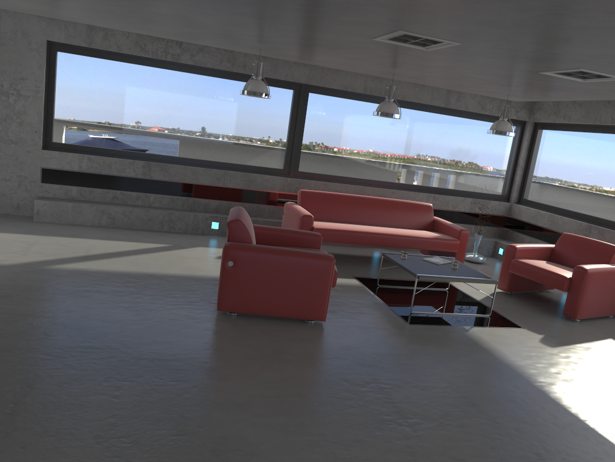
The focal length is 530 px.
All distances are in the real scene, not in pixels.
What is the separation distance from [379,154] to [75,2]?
210 inches

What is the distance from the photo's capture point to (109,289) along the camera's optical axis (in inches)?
204

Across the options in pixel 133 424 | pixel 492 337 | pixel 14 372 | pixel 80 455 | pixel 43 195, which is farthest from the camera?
pixel 43 195

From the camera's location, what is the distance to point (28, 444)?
2.75 m

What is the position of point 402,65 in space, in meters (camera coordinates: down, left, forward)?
(-1.90, -1.09, 6.12)

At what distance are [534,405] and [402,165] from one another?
578 centimetres

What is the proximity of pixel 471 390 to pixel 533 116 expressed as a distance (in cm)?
682

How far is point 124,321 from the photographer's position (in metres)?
4.46

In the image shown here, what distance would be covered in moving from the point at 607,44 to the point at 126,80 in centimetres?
631

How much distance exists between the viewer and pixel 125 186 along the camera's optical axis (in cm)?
794

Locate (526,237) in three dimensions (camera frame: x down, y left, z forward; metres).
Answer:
(0.11, -3.85, 9.37)

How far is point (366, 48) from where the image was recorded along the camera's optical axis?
17.4ft

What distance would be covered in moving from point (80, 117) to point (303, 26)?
14.8 ft

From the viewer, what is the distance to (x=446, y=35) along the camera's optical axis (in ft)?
13.6

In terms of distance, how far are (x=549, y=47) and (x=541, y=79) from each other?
5.84 feet

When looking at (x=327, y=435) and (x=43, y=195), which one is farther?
(x=43, y=195)

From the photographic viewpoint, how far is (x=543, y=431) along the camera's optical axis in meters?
3.64

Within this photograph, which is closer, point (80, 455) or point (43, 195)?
point (80, 455)

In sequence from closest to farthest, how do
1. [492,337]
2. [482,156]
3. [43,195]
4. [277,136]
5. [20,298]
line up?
[20,298], [492,337], [43,195], [277,136], [482,156]

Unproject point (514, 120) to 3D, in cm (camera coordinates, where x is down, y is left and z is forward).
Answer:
(-198, -371, 955)

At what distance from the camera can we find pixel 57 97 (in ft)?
24.9

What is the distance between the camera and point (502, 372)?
4541mm
